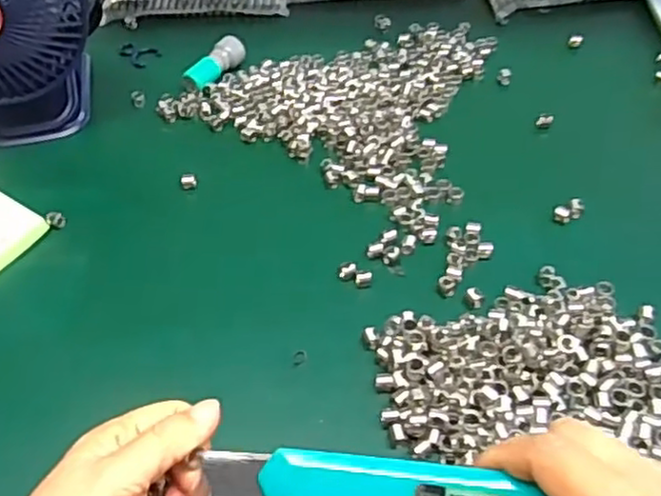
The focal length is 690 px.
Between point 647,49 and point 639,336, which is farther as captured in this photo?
point 647,49

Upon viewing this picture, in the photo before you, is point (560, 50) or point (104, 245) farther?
point (560, 50)

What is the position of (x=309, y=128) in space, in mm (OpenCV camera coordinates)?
(-17, -94, 537)

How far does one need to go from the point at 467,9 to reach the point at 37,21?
39.2 cm

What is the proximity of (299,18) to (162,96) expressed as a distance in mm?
174

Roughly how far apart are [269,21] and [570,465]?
0.529 metres

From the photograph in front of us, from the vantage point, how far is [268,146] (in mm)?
532

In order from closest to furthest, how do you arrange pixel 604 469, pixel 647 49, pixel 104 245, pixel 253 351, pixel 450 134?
pixel 604 469, pixel 253 351, pixel 104 245, pixel 450 134, pixel 647 49

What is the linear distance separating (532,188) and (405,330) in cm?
16.7

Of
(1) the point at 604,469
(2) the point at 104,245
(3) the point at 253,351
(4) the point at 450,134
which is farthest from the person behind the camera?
(4) the point at 450,134

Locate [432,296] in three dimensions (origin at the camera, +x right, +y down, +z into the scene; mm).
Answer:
(63, 29, 428)

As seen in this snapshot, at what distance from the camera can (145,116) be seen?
0.564 metres

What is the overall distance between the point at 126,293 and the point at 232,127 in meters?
0.175

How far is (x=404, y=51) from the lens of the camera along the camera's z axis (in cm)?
60.9

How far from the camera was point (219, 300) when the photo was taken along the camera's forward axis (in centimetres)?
43.1

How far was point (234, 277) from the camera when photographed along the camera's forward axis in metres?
0.442

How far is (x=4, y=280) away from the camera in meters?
0.448

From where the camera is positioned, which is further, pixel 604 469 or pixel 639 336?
pixel 639 336

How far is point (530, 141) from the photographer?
21.24 inches

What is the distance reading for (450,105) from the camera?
561 millimetres

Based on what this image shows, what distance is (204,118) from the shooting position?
55.5cm

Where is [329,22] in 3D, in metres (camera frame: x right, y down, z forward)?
(-0.001, -0.218, 0.655)

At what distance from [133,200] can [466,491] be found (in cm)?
32.4
